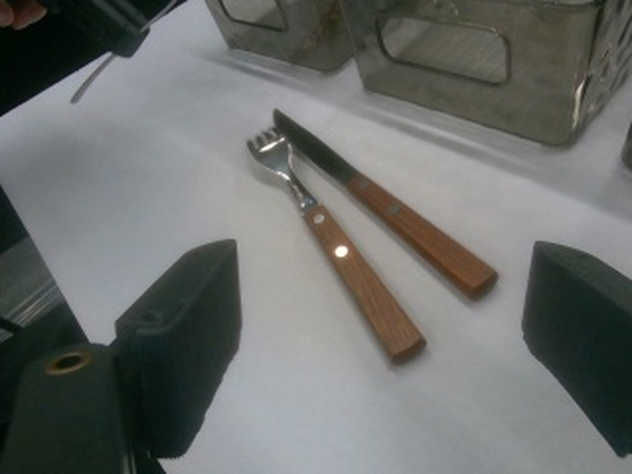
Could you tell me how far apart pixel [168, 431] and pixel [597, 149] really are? About 23.1 cm.
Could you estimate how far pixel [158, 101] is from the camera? About 38.9 cm.
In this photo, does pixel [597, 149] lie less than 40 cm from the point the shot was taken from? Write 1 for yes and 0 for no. 1
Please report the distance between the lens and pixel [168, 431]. About 6.9 cm.
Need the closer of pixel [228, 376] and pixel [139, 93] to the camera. Pixel [228, 376].
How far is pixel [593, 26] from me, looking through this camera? About 16.6 cm.
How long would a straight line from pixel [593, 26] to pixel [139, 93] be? About 37.2 cm.
